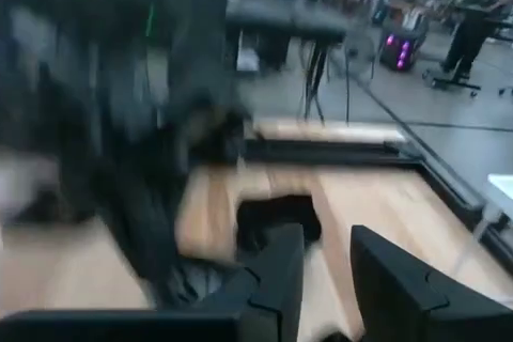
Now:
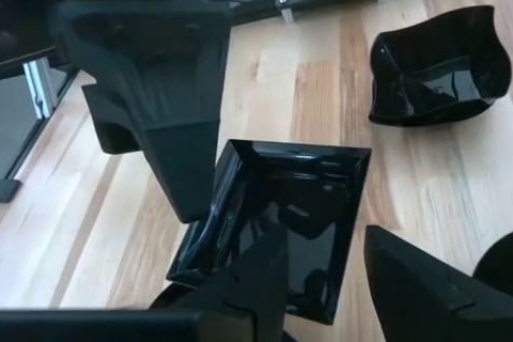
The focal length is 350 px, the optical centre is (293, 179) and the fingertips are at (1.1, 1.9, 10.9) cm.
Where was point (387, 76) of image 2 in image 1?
[247, 226]
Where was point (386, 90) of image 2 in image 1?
[246, 235]
